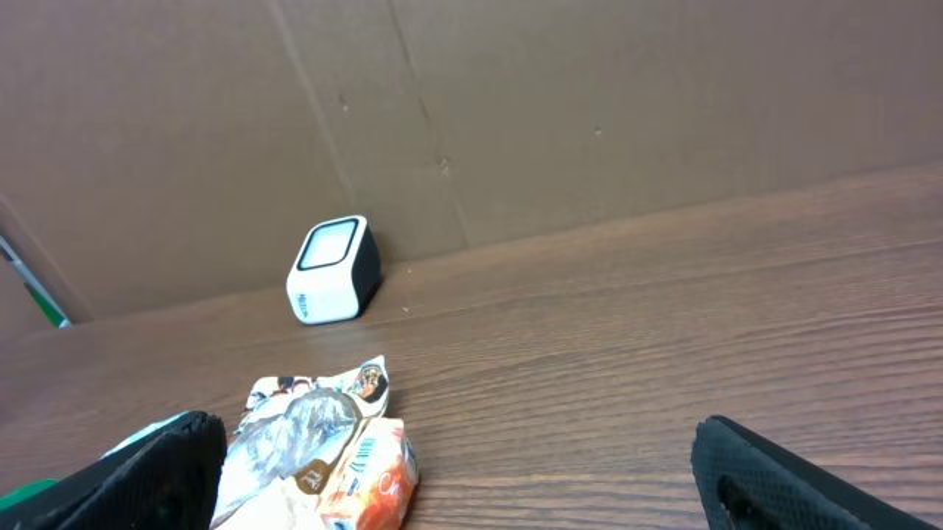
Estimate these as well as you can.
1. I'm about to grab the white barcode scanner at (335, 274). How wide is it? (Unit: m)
0.115 m
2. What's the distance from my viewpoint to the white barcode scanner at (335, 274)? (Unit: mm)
557 mm
